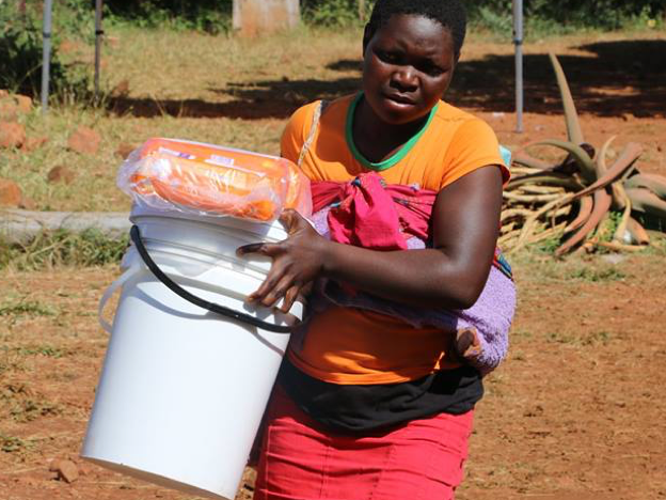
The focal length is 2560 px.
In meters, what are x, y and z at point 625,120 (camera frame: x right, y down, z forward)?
(2.59, -1.15, 22.67)

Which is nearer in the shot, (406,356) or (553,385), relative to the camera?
(406,356)

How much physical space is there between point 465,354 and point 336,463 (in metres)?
0.30

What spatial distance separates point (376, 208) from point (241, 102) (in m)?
21.6

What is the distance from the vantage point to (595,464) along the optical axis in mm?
8839

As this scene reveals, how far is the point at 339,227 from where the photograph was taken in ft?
13.6

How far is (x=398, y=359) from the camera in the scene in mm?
4271

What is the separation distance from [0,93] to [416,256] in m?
17.2

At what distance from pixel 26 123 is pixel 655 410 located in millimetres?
10180

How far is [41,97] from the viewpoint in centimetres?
2169

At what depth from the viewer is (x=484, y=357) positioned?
430cm

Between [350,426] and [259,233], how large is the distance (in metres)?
0.52

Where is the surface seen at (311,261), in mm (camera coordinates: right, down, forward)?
(-34, 17, 3930)

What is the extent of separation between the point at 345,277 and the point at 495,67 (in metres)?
28.5

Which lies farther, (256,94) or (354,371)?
(256,94)

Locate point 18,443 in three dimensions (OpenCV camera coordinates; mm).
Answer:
(-1092, 673, 8862)

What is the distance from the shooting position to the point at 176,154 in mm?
3935

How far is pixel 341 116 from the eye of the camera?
4.49 metres

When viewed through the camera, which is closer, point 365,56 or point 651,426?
point 365,56

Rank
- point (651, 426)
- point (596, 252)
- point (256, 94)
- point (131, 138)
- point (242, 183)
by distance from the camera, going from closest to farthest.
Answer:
point (242, 183) < point (651, 426) < point (596, 252) < point (131, 138) < point (256, 94)

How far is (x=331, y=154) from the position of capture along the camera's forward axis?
4.43 m

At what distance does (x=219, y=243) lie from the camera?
3923 mm

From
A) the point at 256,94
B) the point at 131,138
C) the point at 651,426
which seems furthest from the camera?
the point at 256,94
